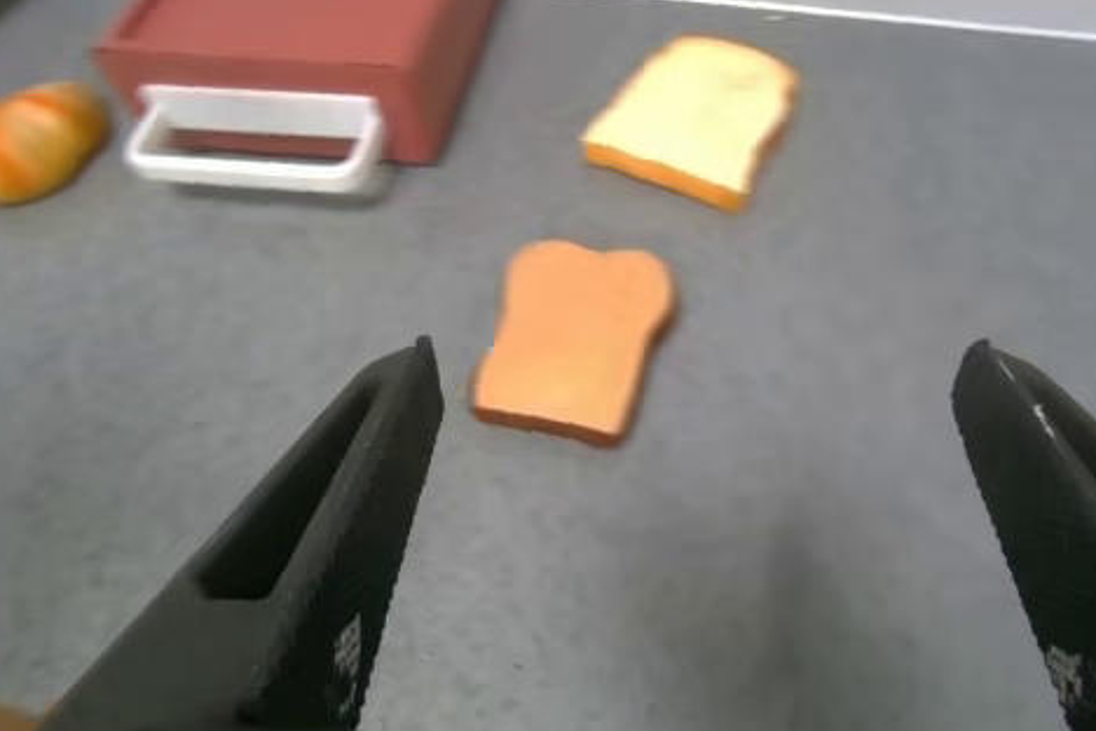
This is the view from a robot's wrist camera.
**Question:** Please report the distance between the lens and the handle seen at column 193, row 108. Report lengths in centimetres.
**Answer:** 46.7

